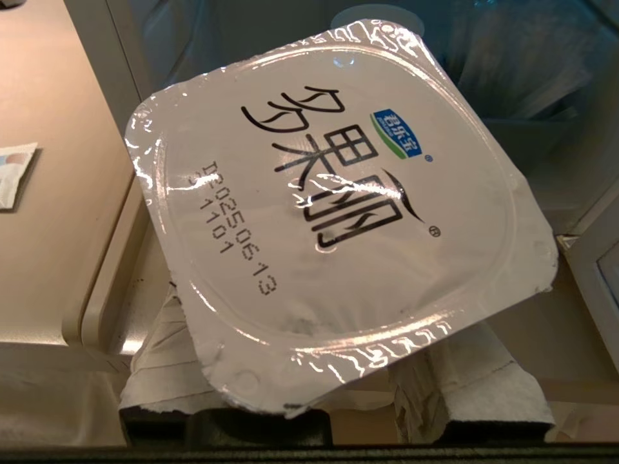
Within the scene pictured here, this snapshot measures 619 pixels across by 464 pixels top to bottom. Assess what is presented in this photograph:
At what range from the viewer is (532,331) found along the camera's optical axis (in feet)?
1.150

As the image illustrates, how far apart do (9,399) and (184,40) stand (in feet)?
2.575

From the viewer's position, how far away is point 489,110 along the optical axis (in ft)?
1.050

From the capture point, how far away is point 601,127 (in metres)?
0.326

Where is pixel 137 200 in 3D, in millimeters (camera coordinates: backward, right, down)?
(-390, -166, -31)

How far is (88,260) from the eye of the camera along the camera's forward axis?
34.6cm

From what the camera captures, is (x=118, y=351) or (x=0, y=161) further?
(x=0, y=161)

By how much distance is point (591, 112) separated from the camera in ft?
1.094

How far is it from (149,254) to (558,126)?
0.343 m

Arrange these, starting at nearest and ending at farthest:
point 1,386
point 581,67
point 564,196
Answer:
point 581,67, point 564,196, point 1,386

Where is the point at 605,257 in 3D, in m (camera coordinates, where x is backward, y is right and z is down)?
(-0.327, 0.216, 0.019)

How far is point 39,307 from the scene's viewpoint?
1.126 feet

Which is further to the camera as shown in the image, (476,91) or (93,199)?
(93,199)

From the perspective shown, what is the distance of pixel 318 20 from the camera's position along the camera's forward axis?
390mm

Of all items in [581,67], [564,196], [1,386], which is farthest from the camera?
[1,386]

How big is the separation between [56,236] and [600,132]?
47.3cm

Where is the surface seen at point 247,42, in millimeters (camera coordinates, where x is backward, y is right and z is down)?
(-403, -61, -185)

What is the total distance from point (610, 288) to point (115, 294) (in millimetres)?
380

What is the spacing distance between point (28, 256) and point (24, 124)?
21.8cm

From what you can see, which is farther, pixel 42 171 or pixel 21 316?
pixel 42 171

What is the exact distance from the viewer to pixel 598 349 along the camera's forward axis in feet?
1.125

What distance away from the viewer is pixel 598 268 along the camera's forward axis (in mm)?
329

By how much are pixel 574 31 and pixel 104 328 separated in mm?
394
